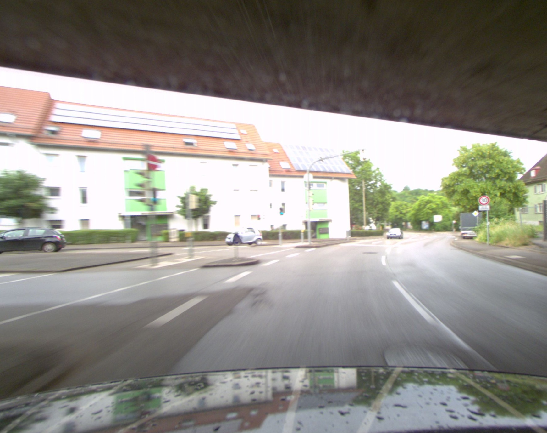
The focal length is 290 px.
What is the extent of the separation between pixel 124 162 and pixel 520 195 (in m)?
47.8

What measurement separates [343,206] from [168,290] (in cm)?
3556

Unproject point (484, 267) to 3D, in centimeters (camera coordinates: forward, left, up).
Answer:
(961, -774, -185)

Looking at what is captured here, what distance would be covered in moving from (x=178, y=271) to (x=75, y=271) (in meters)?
3.24

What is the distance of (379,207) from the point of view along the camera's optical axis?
5075 centimetres

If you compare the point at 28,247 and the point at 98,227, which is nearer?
the point at 28,247

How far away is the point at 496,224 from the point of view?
24.9m

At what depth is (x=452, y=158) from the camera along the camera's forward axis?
133 feet

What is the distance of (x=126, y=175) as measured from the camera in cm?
2472

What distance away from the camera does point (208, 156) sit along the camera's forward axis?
30.2m

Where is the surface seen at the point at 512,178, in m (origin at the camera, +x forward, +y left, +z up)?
(36.05, -32.85, 5.24)

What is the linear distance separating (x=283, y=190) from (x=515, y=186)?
30.9 m

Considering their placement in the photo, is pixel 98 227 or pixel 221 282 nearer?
pixel 221 282

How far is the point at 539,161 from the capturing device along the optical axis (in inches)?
1595

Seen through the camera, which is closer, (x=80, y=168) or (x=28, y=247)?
(x=28, y=247)

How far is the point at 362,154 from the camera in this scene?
56.5 ft

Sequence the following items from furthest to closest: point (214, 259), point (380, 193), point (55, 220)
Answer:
point (380, 193) > point (55, 220) > point (214, 259)

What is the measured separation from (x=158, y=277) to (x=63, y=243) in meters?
12.6

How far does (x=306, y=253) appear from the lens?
15905mm

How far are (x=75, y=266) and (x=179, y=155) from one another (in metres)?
19.7

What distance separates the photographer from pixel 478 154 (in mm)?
37667

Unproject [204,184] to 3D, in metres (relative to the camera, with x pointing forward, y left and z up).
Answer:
(30.04, 6.75, 3.21)

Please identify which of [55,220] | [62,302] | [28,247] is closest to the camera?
[62,302]
